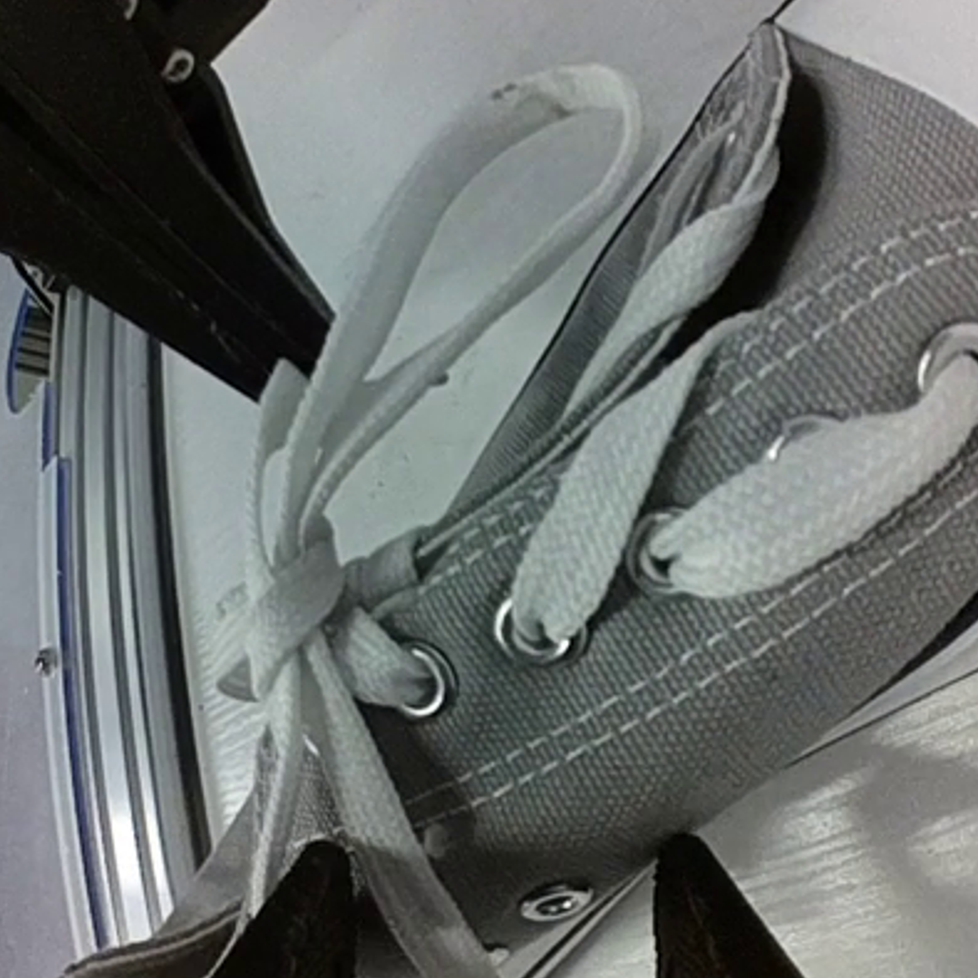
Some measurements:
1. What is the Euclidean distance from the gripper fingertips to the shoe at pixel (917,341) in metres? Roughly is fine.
0.07 metres
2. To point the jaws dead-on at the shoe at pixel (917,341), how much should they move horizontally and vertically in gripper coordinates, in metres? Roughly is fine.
right by 0.04 metres, up by 0.06 metres
